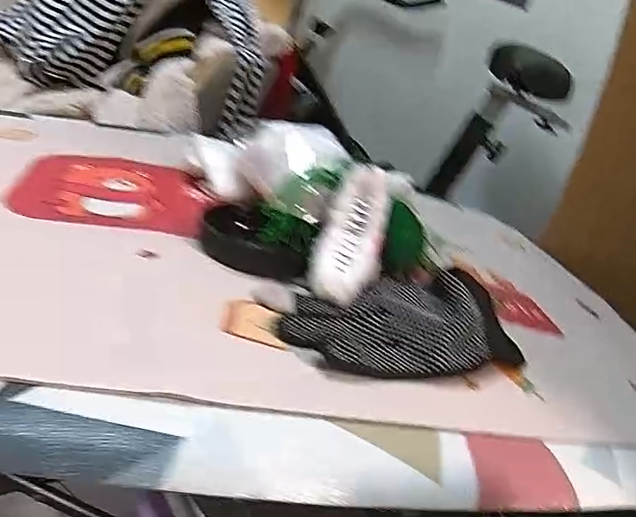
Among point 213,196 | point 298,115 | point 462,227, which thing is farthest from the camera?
point 298,115

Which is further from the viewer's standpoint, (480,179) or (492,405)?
(480,179)

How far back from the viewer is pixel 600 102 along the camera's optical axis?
0.756 metres

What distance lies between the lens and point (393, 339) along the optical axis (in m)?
0.311

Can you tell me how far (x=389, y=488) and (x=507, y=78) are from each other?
107.6cm

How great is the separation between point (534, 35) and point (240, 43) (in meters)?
0.856

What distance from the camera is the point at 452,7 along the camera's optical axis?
1375mm

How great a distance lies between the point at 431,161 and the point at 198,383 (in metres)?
1.344

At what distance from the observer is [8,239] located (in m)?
0.303

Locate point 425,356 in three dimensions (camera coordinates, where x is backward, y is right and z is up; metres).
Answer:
(-0.309, 0.065, -0.055)

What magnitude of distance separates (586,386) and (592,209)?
1.665 feet

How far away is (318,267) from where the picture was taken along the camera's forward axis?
34.4 centimetres

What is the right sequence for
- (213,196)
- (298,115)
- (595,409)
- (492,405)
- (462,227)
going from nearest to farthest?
(492,405), (595,409), (213,196), (462,227), (298,115)

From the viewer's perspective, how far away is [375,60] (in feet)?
4.959

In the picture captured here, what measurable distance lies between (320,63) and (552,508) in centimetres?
152.5

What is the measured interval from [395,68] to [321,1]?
12.87 inches

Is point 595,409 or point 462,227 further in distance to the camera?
point 462,227

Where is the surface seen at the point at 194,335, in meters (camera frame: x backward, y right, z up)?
(-0.270, -0.064, -0.040)

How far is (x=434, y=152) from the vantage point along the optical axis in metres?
1.474

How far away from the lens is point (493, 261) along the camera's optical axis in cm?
59.7

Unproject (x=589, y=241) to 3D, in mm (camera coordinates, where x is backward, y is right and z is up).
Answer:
(-808, 455, 54)

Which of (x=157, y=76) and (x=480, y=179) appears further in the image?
(x=480, y=179)

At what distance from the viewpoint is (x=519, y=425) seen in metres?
0.301
